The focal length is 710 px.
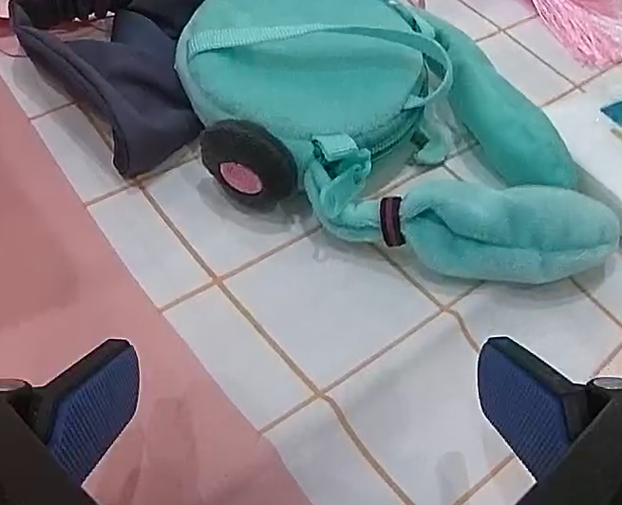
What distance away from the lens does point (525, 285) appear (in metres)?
0.24

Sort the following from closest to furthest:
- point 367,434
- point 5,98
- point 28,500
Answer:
point 28,500 → point 367,434 → point 5,98

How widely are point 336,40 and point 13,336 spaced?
15.2cm

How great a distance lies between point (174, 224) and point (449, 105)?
120 millimetres

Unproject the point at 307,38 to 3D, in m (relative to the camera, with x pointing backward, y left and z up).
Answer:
(-0.250, 0.001, 0.077)

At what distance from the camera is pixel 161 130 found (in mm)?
237

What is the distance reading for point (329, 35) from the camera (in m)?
0.25

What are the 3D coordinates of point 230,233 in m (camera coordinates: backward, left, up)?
(-0.232, 0.026, 0.006)

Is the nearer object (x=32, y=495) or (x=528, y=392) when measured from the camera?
(x=32, y=495)

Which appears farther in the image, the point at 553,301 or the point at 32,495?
the point at 553,301

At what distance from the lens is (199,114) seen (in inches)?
9.49

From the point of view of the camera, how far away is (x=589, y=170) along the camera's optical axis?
260 mm

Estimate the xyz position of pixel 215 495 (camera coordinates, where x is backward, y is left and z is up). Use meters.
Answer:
(-0.177, 0.025, -0.064)

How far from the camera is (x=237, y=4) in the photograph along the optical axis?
0.26 meters

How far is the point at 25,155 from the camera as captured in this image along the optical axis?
0.775ft

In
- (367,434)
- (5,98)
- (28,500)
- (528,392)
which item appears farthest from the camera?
(5,98)

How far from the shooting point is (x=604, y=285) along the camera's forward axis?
0.24 metres

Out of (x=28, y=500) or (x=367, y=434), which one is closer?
(x=28, y=500)

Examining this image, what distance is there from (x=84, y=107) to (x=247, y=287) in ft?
0.33

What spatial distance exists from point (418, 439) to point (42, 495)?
0.452ft

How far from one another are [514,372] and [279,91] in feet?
0.48

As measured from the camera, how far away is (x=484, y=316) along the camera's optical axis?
22.5 cm

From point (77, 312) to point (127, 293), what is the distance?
0.02 m
